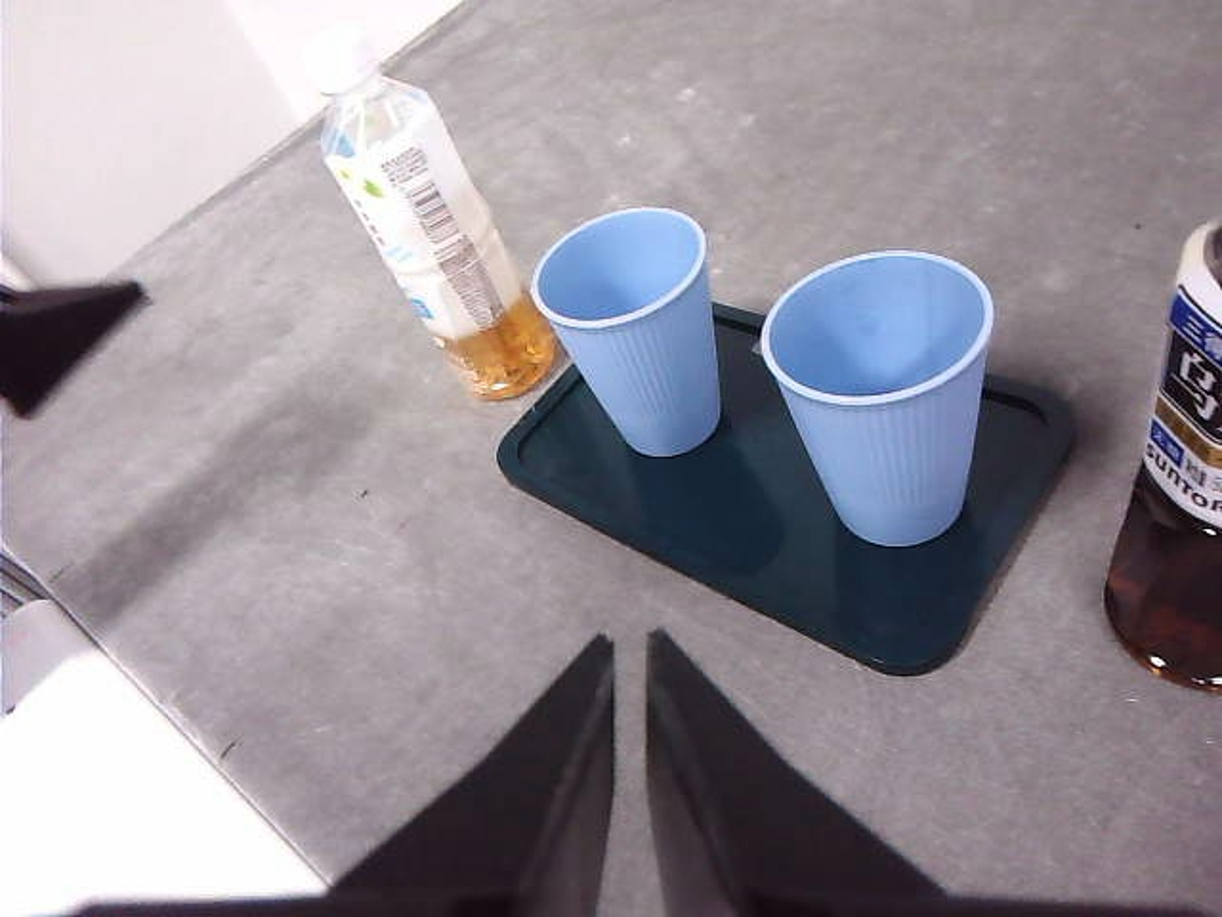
Can u tell how long the bottle @ [388, 148] is
In millimetres, please. Answer in JSON.

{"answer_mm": 211}

Jaw opening for the bottle @ [388, 148]? In millimetres, please. Answer in JSON.

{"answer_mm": 62}

What is the direct line distance between the bottle @ [388, 148] and the cap @ [340, 58]? In millimetres, please. Answer in JSON.

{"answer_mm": 45}

